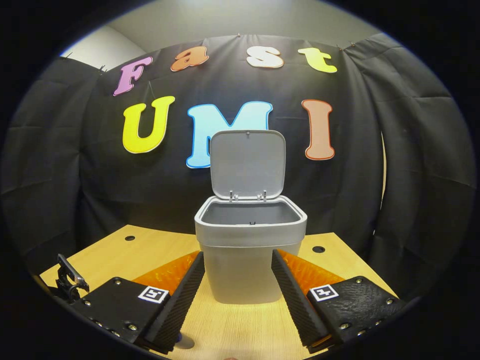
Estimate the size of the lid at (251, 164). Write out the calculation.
True span: about 18.8 cm
Endpoints: (210, 164), (284, 164)
Span in the image = 284 - 210 = 74 px
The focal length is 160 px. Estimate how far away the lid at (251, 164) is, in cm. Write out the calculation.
Distance = focal length * true span / span in the image = 160 * 18.8 / 74 = 40.6 cm
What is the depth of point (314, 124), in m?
0.56
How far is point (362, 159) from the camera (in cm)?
56.9
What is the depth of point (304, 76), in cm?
53.1
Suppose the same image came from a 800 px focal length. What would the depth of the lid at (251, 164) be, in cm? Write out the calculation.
Distance = focal length * true span / span in the image = 800 * 18.8 / 74 = 203.2 cm
